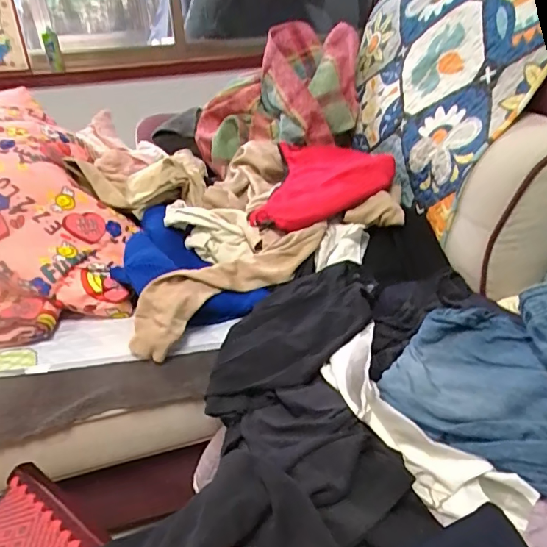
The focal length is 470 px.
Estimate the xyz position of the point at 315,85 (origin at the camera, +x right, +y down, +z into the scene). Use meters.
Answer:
(0.098, -0.445, 1.114)

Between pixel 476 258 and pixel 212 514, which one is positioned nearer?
pixel 212 514

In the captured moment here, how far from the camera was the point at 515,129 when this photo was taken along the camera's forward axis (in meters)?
0.770

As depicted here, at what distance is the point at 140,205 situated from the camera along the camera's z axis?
1.034 m

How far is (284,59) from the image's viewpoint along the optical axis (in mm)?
1157

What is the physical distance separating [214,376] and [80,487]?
1.018 feet

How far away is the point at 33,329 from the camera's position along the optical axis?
79.9 centimetres

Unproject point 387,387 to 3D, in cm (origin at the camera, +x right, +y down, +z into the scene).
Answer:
(14.2, 14.1, 58.4)

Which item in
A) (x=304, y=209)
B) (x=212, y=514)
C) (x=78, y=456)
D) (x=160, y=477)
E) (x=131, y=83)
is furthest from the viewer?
(x=131, y=83)

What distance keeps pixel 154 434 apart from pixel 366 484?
39.0 cm

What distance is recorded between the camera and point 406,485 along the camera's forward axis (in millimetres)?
523

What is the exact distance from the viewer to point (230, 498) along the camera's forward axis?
0.512 metres

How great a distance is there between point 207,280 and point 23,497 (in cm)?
41.7

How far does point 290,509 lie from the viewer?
0.508 metres

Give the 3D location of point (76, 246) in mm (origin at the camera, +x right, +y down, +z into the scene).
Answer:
(-375, -51, 892)

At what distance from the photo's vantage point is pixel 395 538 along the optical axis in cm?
49.1

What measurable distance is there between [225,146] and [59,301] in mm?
705

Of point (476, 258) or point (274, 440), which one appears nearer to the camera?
point (274, 440)

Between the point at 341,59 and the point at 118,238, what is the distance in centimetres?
70.3

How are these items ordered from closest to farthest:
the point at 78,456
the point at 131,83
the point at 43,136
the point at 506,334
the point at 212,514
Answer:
the point at 212,514 → the point at 506,334 → the point at 78,456 → the point at 43,136 → the point at 131,83

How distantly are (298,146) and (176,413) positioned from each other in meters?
0.717

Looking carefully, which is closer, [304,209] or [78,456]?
[78,456]

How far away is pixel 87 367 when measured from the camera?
758 millimetres
